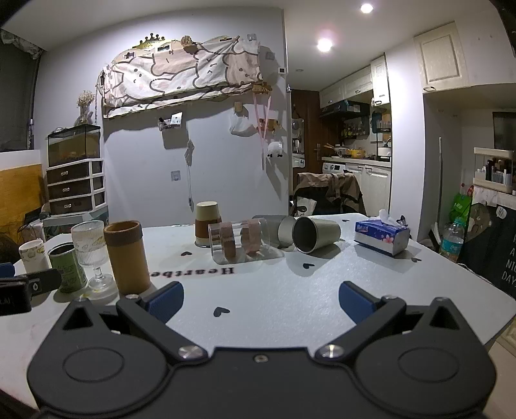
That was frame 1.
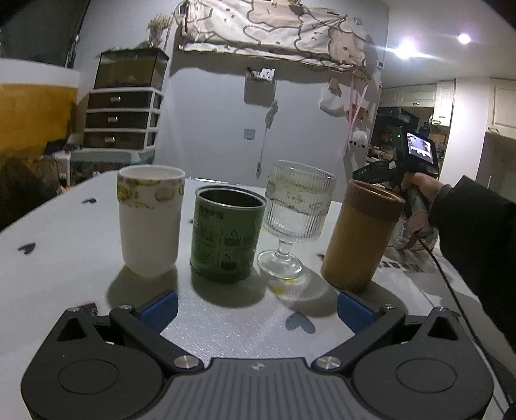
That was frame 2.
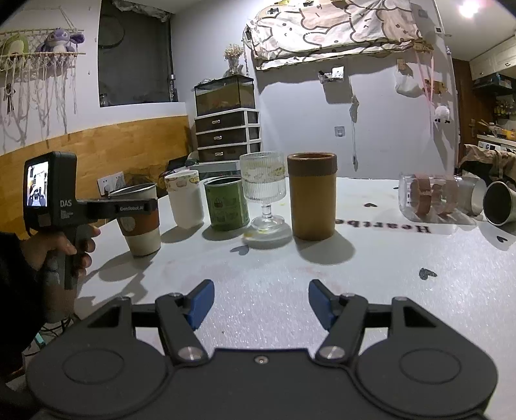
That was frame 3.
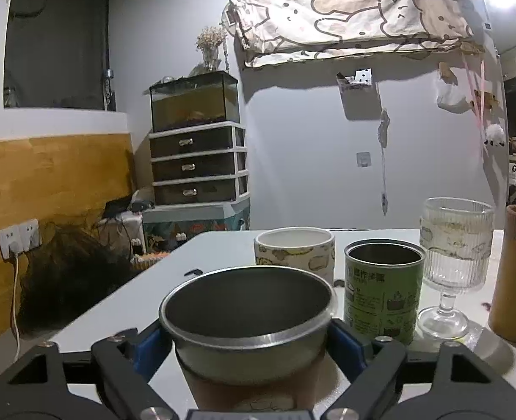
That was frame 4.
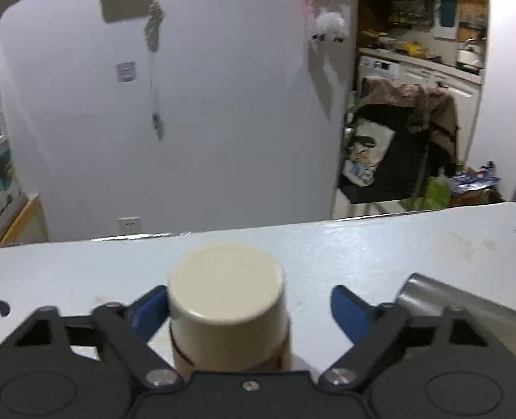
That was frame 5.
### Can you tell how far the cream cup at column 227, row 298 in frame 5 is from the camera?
12.3 cm.

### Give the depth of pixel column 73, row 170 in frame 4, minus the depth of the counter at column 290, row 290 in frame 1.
64.9 cm.

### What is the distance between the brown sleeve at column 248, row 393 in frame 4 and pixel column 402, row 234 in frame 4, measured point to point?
56.5 cm.

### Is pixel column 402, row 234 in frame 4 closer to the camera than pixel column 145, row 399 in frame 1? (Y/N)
N.

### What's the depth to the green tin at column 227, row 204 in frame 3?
40.6 cm.

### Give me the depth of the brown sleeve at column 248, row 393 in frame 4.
11.2 cm.

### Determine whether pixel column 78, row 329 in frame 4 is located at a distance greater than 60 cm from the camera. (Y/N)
N.

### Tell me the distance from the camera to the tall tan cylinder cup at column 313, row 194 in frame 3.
32.8 cm.

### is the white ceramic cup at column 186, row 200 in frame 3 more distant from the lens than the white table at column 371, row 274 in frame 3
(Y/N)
Y.

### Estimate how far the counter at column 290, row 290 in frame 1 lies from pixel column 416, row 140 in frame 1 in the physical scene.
175.4 cm.

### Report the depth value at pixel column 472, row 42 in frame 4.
92.7 cm.

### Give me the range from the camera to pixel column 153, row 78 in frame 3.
137.3 cm.

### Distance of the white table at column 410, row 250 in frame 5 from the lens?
30.4 cm.

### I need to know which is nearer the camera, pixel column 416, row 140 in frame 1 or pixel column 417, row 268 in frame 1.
Pixel column 417, row 268 in frame 1.

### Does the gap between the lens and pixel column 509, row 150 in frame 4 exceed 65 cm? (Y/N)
Y.

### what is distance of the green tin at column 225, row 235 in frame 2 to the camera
22.6 cm.

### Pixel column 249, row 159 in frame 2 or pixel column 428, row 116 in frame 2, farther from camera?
Pixel column 428, row 116 in frame 2.

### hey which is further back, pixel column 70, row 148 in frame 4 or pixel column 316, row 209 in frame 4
Pixel column 316, row 209 in frame 4.

